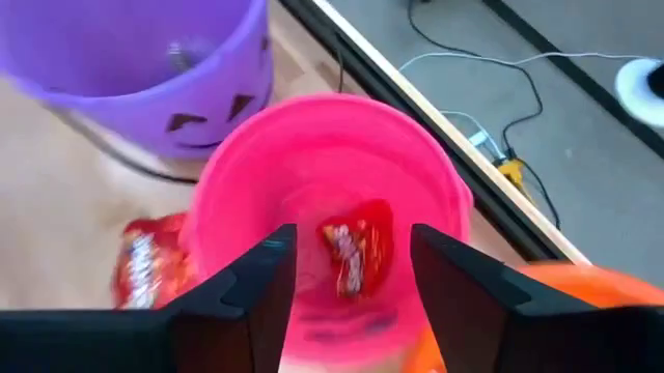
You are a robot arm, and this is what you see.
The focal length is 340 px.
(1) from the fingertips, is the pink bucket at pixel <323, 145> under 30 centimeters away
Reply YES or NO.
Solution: YES.
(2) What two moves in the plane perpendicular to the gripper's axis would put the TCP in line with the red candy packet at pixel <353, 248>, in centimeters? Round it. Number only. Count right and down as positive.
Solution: 1, 8
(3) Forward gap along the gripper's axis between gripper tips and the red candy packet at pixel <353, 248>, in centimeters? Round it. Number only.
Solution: 14
